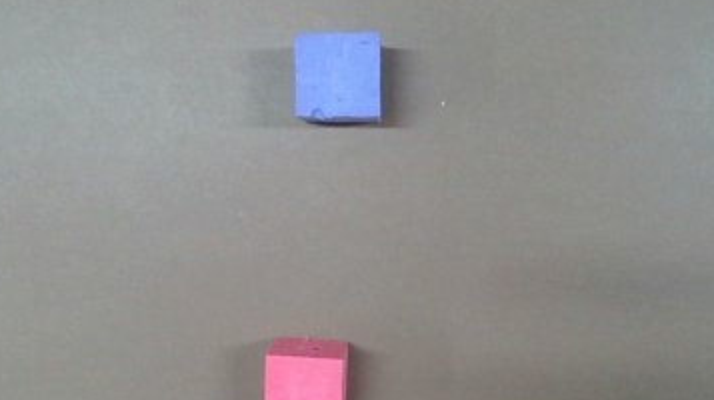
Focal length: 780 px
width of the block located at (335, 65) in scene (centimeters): 6
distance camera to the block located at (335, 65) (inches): 22
